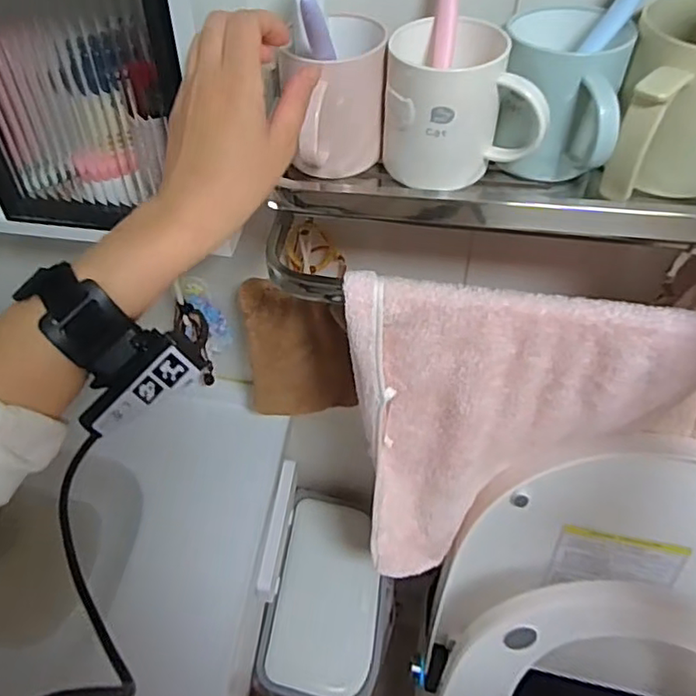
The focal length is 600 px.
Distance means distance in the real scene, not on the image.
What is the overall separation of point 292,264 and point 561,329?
0.275m

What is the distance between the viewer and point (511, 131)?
1.397ft

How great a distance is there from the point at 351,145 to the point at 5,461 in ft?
1.011

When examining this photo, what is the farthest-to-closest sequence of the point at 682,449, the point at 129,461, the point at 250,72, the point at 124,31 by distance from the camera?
the point at 129,461 > the point at 682,449 > the point at 124,31 > the point at 250,72

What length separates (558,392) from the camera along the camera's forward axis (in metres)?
0.539

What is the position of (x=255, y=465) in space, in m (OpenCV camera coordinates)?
(-0.123, 0.137, 0.780)

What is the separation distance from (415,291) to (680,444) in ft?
1.240

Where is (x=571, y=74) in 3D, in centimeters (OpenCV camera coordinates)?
(14.2, -18.0, 38.6)

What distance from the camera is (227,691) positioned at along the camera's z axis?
652 mm

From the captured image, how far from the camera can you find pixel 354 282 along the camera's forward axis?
0.455 metres

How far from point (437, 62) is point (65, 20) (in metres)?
0.303

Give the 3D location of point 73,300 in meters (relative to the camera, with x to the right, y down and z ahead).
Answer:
(-0.141, -0.025, 0.287)

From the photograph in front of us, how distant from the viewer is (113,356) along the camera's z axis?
0.312 m

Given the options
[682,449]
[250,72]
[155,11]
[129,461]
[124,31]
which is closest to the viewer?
[250,72]

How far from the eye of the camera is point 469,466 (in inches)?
24.11

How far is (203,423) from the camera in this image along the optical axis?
794mm

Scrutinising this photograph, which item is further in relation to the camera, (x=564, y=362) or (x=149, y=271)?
(x=564, y=362)

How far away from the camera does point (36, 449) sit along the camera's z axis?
298mm

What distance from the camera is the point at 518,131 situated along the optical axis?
0.424m

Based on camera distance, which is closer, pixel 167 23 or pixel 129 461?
pixel 167 23

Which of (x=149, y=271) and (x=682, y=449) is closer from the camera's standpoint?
(x=149, y=271)

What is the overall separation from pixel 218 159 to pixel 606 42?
28.2 centimetres

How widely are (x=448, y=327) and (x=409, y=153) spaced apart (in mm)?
134
